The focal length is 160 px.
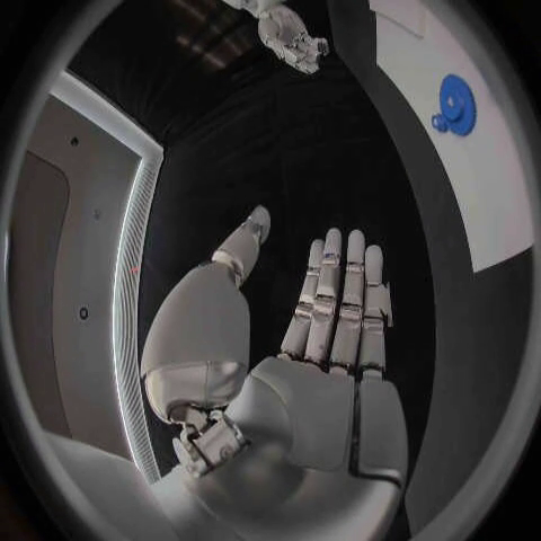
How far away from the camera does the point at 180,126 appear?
102.2cm

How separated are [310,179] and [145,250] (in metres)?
1.46

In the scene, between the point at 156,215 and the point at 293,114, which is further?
the point at 156,215

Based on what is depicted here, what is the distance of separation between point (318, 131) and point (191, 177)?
34.33 inches

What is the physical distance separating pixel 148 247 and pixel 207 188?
0.82 m

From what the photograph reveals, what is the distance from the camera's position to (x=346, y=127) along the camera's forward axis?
1.824 feet

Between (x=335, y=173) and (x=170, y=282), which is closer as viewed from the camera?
(x=335, y=173)

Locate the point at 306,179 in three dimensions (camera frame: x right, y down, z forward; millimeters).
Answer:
(143, -317, 618)

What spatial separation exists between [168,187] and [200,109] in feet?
1.97

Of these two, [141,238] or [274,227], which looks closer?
[274,227]

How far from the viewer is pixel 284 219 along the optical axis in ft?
2.10

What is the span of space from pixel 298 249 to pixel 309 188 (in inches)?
8.61

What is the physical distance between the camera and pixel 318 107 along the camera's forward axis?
616mm

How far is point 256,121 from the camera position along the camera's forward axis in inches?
29.77

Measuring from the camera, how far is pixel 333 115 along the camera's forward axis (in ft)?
1.92

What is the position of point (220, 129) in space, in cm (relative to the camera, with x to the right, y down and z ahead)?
(-37.1, -79.7, 86.9)

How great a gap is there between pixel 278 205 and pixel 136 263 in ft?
4.56

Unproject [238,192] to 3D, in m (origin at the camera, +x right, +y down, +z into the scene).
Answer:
(-0.182, -0.329, 0.754)

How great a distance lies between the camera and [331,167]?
576mm

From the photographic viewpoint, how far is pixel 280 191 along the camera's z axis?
26.01 inches

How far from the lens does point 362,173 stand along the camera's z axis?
0.52m
